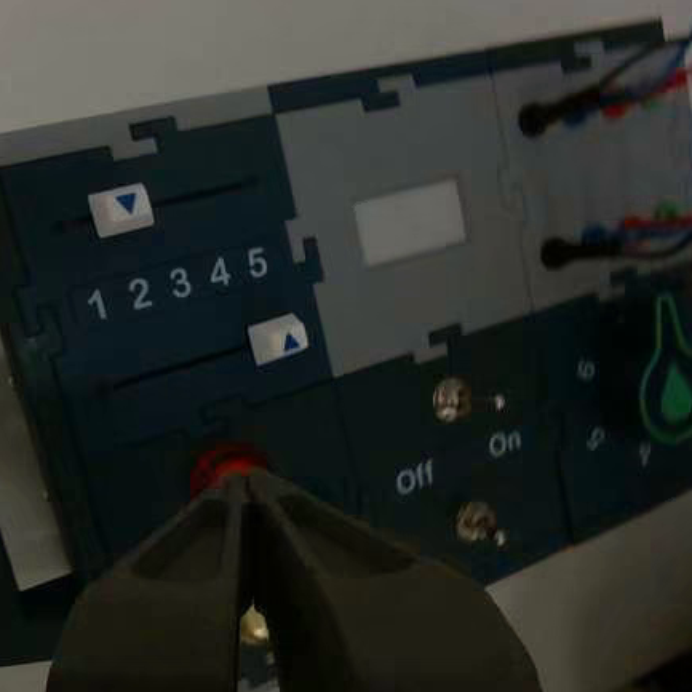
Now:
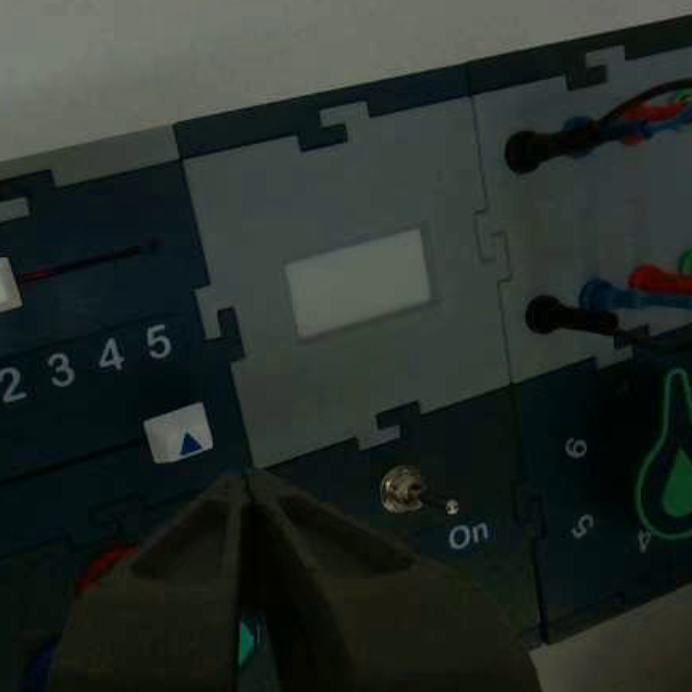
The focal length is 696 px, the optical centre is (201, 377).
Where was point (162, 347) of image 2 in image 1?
[260, 267]
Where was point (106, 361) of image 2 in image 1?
[216, 277]
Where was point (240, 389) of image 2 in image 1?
[320, 306]
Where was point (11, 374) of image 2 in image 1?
[141, 285]
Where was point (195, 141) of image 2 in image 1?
[284, 99]
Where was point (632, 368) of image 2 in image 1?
[624, 302]
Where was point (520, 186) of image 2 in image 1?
[530, 148]
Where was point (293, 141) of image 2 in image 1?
[358, 103]
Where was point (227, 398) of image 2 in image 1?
[311, 313]
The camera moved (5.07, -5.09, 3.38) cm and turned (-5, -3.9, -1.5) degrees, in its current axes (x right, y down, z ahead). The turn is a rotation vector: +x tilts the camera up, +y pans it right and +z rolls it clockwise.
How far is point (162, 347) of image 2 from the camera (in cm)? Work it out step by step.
Match in image 1: (260, 267)
Lens distortion: small
With the camera's turn undone = (260, 267) rotated by (5, 3.9, 1.5) degrees = (313, 205)
Shift in x = 313 - 162 = 151 px
Pixels from centre = 313 - 201 = 112 px
Depth = (focal length × move right - pixels from centre × move ahead) / shift = (696 × 5.07 - 112 × 3.38) / 151 = (3528.72 - 378.56) / 151 = 3150.16 / 151 = 20.9 cm
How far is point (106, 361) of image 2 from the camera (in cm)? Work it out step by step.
Match in image 1: (216, 277)
Lens distortion: small
With the camera's turn undone = (216, 277) rotated by (5, 3.9, 1.5) degrees = (268, 215)
Shift in x = 268 - 106 = 162 px
Pixels from centre = 268 - 201 = 67 px
Depth = (focal length × move right - pixels from centre × move ahead) / shift = (696 × 5.07 - 67 × 3.38) / 162 = (3528.72 - 226.46) / 162 = 3302.26 / 162 = 20.4 cm
